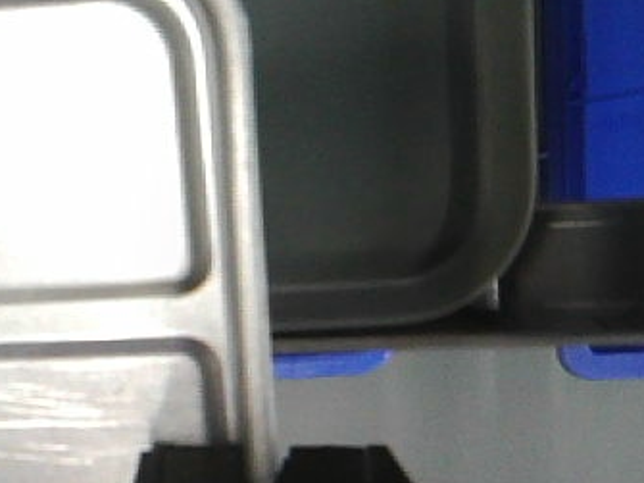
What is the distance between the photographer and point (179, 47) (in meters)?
0.12

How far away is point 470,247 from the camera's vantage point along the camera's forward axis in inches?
10.15

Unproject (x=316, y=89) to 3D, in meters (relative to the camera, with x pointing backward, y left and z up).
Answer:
(-0.267, 0.002, 0.043)

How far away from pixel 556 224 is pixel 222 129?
16.0 centimetres

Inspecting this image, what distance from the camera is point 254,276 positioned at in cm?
12.7

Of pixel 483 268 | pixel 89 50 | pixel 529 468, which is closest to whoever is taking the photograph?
pixel 89 50

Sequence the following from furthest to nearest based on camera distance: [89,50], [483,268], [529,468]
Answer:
[529,468], [483,268], [89,50]

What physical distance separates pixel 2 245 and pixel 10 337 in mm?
13

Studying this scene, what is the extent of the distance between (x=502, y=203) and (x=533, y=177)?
0.01 metres

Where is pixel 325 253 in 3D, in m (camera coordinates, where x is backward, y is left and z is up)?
(-0.267, -0.001, -0.003)

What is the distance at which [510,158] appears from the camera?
0.831 ft

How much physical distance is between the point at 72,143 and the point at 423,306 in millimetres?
144

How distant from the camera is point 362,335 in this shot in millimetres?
254

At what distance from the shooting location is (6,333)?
13.2 centimetres

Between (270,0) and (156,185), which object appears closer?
(156,185)

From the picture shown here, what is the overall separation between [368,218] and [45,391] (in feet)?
0.48

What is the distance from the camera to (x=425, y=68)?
0.27m

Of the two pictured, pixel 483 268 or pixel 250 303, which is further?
pixel 483 268

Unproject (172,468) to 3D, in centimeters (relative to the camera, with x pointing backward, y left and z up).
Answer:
(-10.8, 1.7, -2.6)

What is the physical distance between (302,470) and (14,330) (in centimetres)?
5.0

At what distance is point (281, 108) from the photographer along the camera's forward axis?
26.7 centimetres

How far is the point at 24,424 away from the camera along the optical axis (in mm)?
134

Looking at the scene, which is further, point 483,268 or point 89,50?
point 483,268
